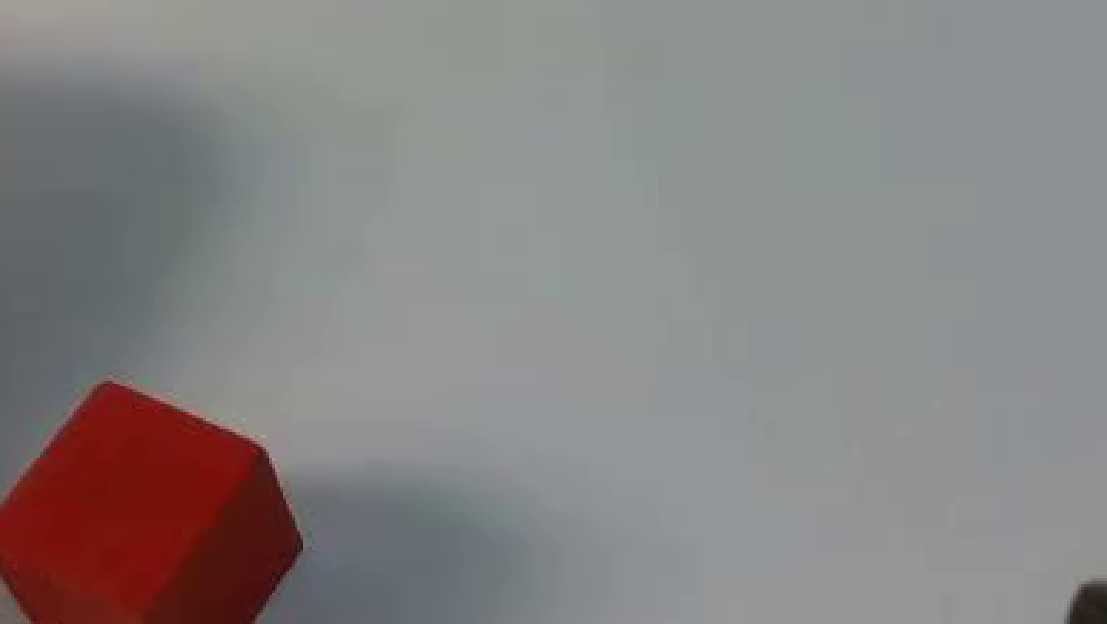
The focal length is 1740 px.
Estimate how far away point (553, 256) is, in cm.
49.6
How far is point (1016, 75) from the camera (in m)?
0.519
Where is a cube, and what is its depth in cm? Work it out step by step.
Location: (141, 536)
Edges: (33, 461), (259, 612)
Apparent size = sqrt((259 - 33)**2 + (612 - 461)**2) = 272 px
Actual size ~ 6.5 cm
Depth = focal length * actual size / apparent size = 1740 * 6.5 / 272 = 41.6 cm
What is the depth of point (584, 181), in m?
0.513
